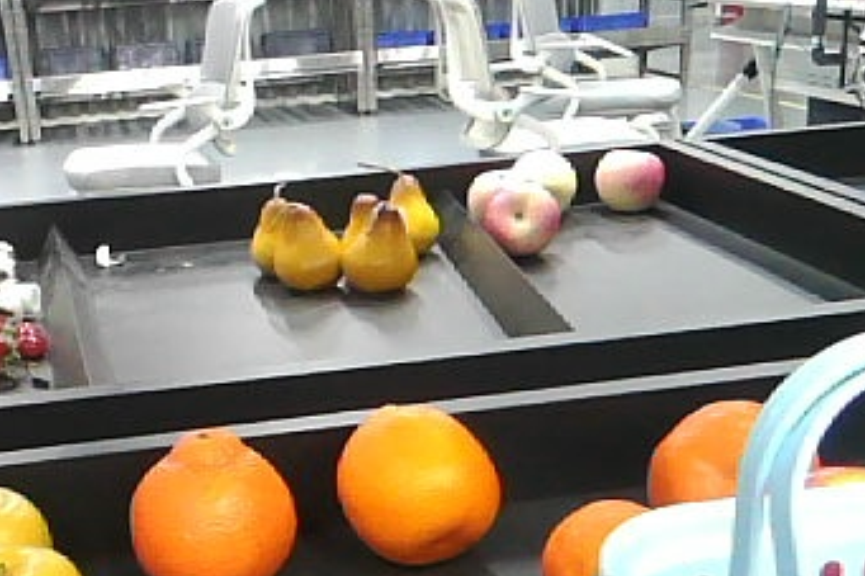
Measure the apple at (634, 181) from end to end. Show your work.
Physical size: about 8.2 cm
Opposite edges: (594, 176), (664, 186)
Size in pixels = sqrt((664 - 594)^2 + (186 - 176)^2) = 71 px
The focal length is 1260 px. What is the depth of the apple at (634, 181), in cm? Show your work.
Depth = focal length * physical size / size in pixels = 1260 * 8.2 / 71 = 145.5 cm
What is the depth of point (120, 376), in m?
1.09
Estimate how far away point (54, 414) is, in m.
0.85
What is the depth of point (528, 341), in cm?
90.0
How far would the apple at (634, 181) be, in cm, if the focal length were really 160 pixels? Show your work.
Depth = focal length * physical size / size in pixels = 160 * 8.2 / 71 = 18.5 cm
